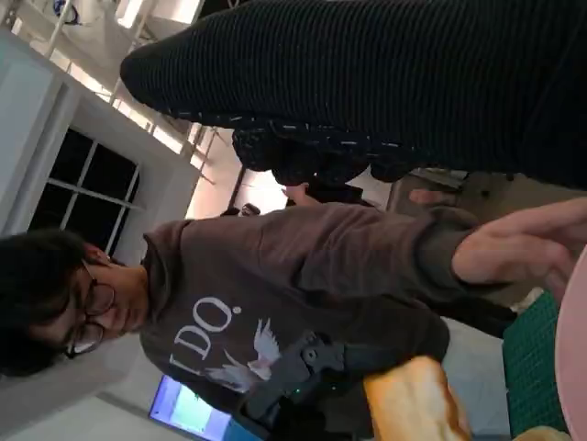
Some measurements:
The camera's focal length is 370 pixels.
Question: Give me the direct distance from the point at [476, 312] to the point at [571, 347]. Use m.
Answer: Approximately 1.528 meters

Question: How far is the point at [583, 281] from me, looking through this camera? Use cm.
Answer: Approximately 25.9 centimeters

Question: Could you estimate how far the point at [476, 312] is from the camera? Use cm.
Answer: Approximately 161.9 centimeters

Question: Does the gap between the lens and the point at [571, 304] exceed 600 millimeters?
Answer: No

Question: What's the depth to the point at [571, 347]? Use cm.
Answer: Approximately 25.8 centimeters

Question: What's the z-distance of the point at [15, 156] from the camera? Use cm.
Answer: Approximately 170.8 centimeters

